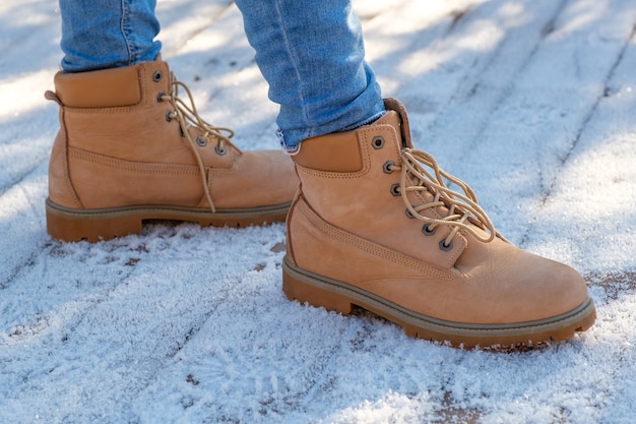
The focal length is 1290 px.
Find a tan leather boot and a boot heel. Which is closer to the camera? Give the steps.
Tan leather boot: pixel (418, 246), depth ≈ 111.7 cm
Boot heel: pixel (88, 225), depth ≈ 131.8 cm
Comparison: 111.7 < 131.8
Closer to the camera: tan leather boot
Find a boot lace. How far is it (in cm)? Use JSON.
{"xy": [196, 122], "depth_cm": 134.1}
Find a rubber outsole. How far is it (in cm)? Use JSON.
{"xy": [426, 323], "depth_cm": 111.0}
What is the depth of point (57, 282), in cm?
124.6
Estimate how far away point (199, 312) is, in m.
1.178
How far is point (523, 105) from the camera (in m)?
1.587
